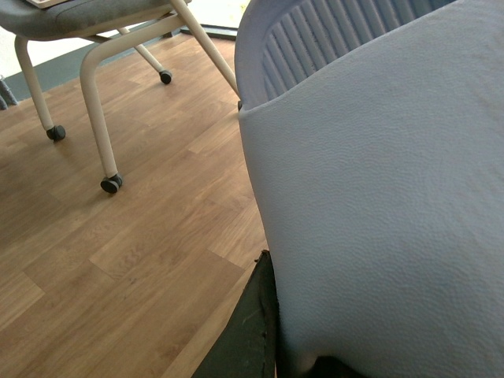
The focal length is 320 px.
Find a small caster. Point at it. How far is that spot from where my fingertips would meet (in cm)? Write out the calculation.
Where the fingertips would meet: at (279, 259), depth ≈ 10.2 cm
Small caster: at (111, 185), depth ≈ 85.3 cm
Forward = object depth − fingertip depth = 85.3 − 10.2 = 75.1 cm
Right of the fingertips ≈ -39.2 cm
Down from the fingertips ≈ -4.4 cm
Distance = √(forward² + right² + down²) = √(75.1² + (-39.2)² + (-4.4)²) = 84.8 cm
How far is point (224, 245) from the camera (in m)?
0.71
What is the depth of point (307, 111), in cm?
7.0
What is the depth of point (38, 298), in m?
0.66
